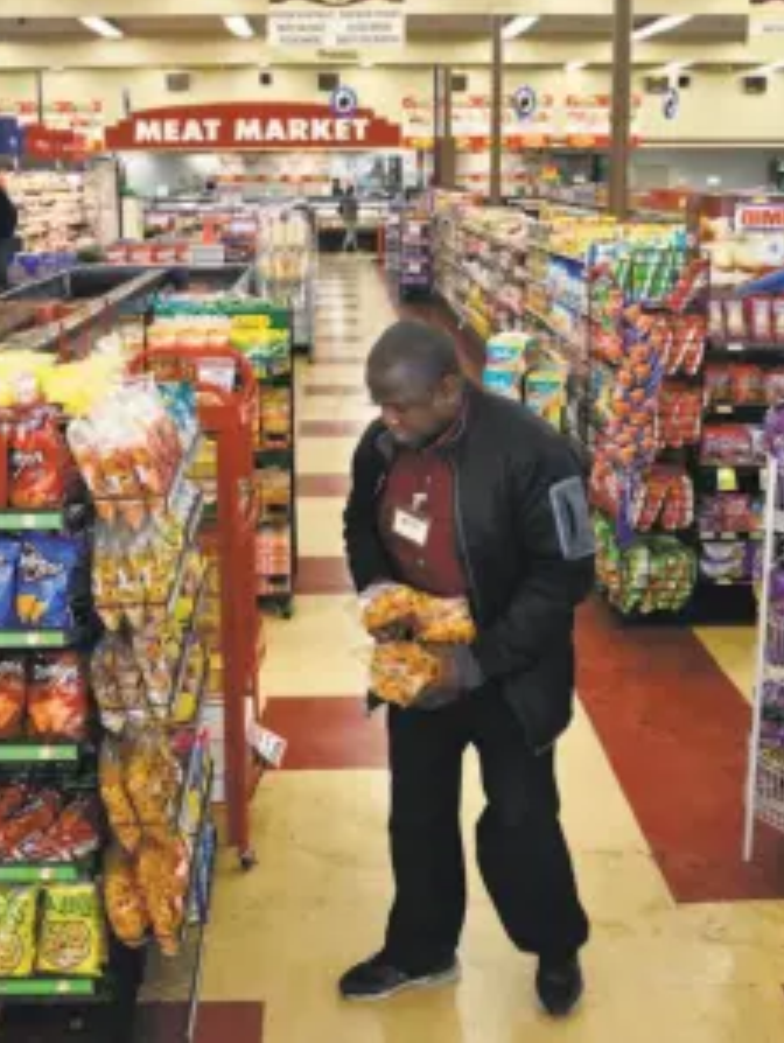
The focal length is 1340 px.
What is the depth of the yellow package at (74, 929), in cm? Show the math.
Opposite edges: (70, 883), (70, 976)
True size ≈ 20.8 cm
Apparent size = 976 - 883 = 93 px
Distance from the camera = focal length · true size / apparent size = 1340 · 20.8 / 93 = 299.7 cm
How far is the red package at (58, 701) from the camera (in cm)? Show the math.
Opposite edges: (58, 651), (58, 741)
True size ≈ 19.5 cm
Apparent size = 741 - 651 = 90 px
Distance from the camera = focal length · true size / apparent size = 1340 · 19.5 / 90 = 290.3 cm
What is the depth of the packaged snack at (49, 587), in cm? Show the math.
Opposite edges: (48, 533), (48, 628)
True size ≈ 20.2 cm
Apparent size = 628 - 533 = 95 px
Distance from the camera = focal length · true size / apparent size = 1340 · 20.2 / 95 = 284.9 cm
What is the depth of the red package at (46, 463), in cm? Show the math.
Opposite edges: (42, 405), (42, 508)
True size ≈ 21.9 cm
Apparent size = 508 - 405 = 103 px
Distance from the camera = focal length · true size / apparent size = 1340 · 21.9 / 103 = 284.9 cm
